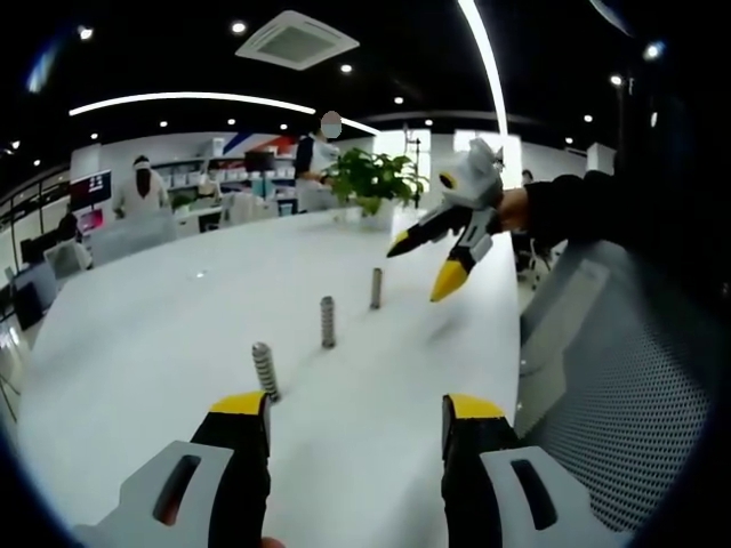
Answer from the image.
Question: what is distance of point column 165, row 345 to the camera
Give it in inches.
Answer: 8.8 in.

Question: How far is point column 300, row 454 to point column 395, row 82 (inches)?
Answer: 173.9 in.

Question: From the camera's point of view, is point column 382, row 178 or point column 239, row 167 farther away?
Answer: Point column 239, row 167.

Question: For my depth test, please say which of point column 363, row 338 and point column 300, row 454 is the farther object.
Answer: Point column 363, row 338.

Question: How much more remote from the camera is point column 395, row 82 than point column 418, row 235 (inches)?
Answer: 102.0 in.

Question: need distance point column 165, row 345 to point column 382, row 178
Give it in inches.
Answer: 32.4 in.

